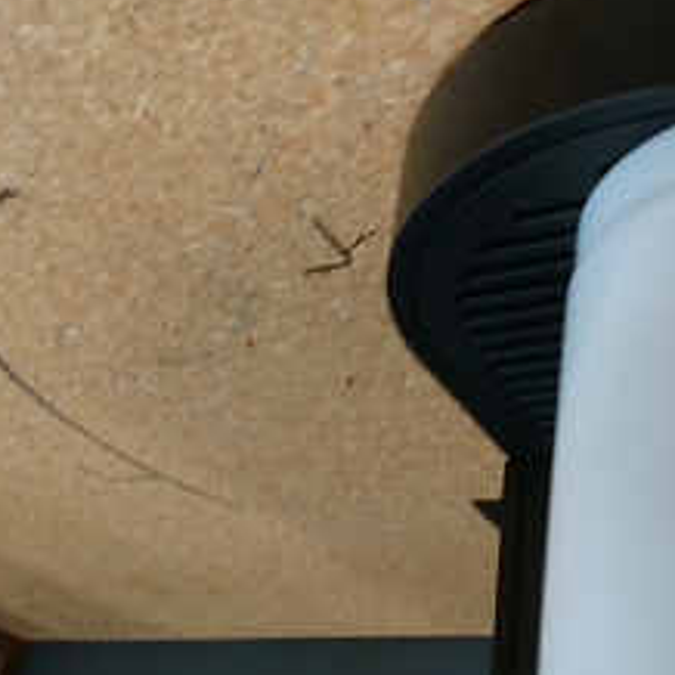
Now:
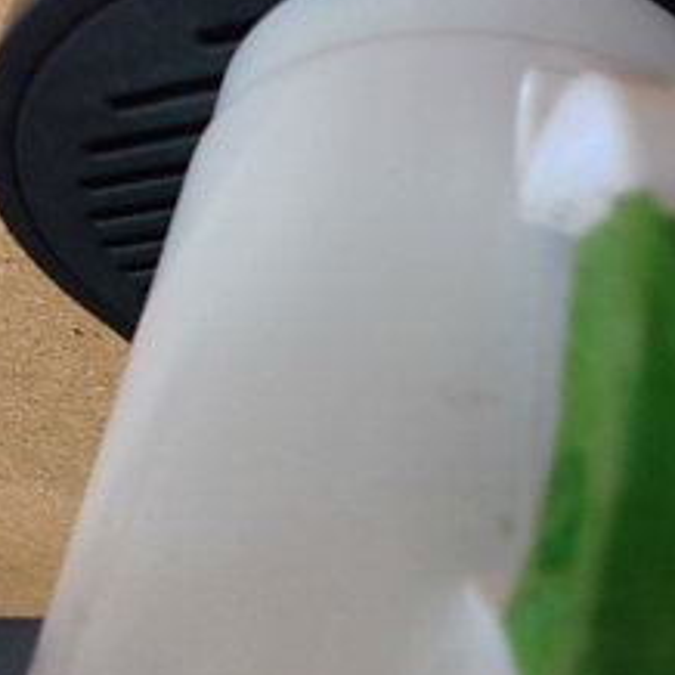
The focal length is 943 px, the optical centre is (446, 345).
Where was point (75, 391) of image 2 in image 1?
[329, 431]
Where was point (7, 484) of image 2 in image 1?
[239, 513]
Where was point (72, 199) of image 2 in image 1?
[452, 285]
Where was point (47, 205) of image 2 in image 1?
[430, 290]
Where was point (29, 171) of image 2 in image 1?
[427, 266]
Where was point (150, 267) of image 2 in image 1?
[491, 333]
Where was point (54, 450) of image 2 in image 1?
[292, 482]
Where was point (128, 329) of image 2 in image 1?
[452, 382]
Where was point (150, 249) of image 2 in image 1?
[497, 319]
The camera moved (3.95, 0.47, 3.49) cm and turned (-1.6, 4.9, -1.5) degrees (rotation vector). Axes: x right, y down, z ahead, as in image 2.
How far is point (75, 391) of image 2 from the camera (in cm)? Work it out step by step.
Same point in image 1: (329, 431)
Lens distortion: small
Without the rotation = (329, 431) rotated by (1.6, -4.9, 1.5) degrees = (244, 401)
Shift in x = 244 − 75 = 169 px
Pixels from centre = 244 − 446 = -202 px
Depth = (focal length × move right − pixels from centre × move ahead) / shift = (943 × 3.95 − (-202) × 3.49) / 169 = (3724.85 − (-704.98)) / 169 = 4429.83 / 169 = 26.2 cm
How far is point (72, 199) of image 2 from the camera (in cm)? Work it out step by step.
Same point in image 1: (452, 285)
Lens distortion: small
Without the rotation = (452, 285) rotated by (1.6, -4.9, 1.5) degrees = (373, 257)
Shift in x = 373 − 72 = 301 px
Pixels from centre = 373 − 446 = -73 px
Depth = (focal length × move right − pixels from centre × move ahead) / shift = (943 × 3.95 − (-73) × 3.49) / 301 = (3724.85 − (-254.77)) / 301 = 3979.62 / 301 = 13.2 cm
